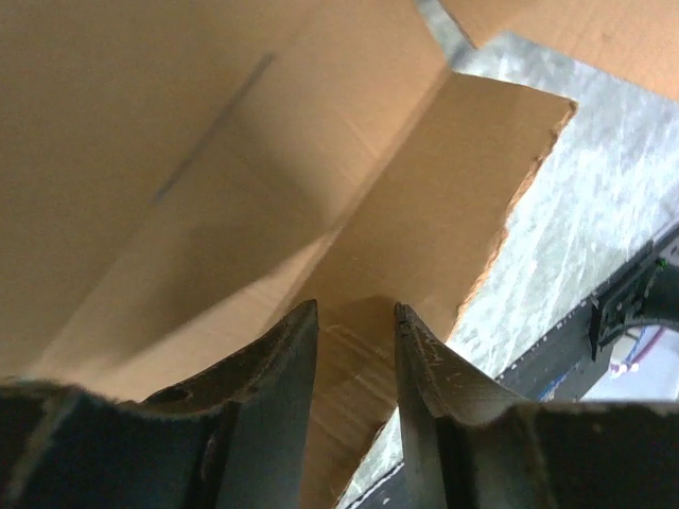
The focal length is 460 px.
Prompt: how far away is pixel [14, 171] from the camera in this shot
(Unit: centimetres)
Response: Its depth is about 12.2cm.

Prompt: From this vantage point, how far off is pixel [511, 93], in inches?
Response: I'd estimate 6.9in.

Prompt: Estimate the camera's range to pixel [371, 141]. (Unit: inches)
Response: About 7.3in from the camera.

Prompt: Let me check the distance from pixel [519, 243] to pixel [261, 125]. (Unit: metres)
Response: About 0.190m apart.

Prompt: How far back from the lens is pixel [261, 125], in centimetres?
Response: Looks like 15.7cm.

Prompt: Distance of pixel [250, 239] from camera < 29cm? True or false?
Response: true

